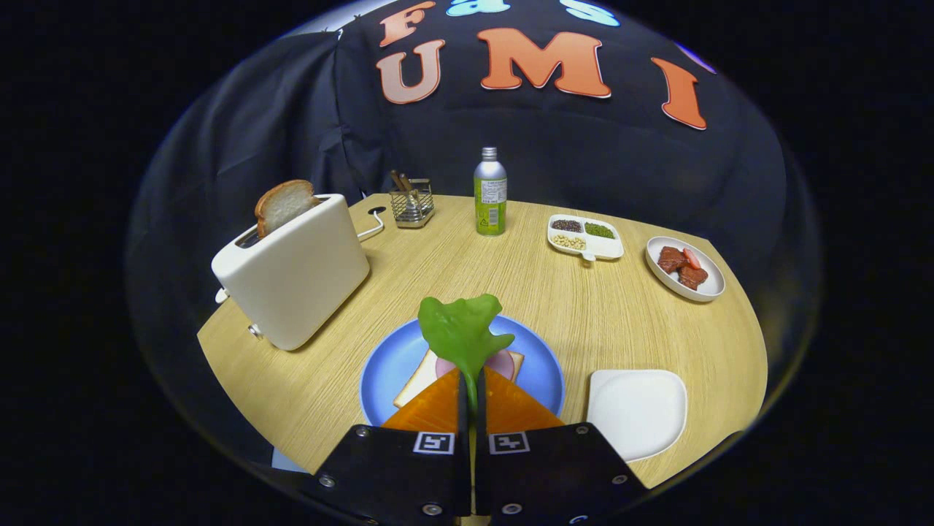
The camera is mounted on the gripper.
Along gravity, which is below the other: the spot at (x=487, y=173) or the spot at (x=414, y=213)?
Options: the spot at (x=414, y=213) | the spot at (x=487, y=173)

the spot at (x=414, y=213)

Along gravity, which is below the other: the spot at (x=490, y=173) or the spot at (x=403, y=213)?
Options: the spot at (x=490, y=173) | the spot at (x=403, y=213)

the spot at (x=403, y=213)

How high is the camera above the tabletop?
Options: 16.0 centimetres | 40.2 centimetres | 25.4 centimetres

25.4 centimetres

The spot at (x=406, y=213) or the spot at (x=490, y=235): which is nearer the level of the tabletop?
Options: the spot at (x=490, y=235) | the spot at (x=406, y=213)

the spot at (x=490, y=235)

